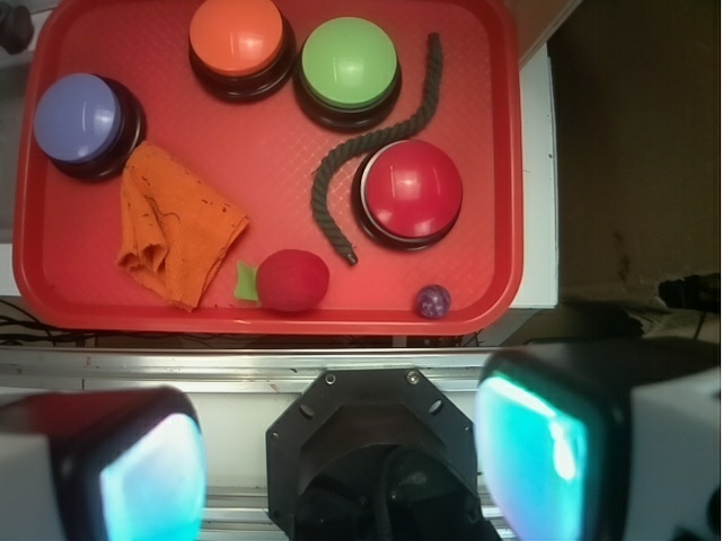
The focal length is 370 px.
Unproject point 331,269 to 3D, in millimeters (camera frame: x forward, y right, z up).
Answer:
(297, -9, 5)

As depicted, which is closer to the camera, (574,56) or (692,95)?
(692,95)

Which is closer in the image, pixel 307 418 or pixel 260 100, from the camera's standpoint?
pixel 307 418

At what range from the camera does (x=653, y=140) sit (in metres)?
0.29

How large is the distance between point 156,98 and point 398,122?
7.92 inches

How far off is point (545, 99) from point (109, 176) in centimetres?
37.6

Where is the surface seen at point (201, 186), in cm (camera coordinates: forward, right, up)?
(27.5, -10.6, 6.7)

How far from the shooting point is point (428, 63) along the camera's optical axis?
30.4cm

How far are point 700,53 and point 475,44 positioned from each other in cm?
17.2

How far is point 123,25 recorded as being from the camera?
0.30 metres

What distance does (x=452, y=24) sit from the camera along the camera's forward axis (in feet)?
1.02

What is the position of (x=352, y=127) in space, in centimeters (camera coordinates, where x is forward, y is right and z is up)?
(29.4, 0.8, 11.8)

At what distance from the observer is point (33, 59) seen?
283 millimetres

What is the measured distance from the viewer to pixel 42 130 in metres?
0.26

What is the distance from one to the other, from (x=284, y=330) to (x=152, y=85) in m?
0.23

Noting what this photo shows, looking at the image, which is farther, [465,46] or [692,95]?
[465,46]

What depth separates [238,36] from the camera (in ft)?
0.88

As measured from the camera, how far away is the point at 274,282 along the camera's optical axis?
0.26 m

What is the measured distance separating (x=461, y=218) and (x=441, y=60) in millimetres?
134

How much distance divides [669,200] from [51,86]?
500 mm

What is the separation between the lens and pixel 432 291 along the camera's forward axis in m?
0.29
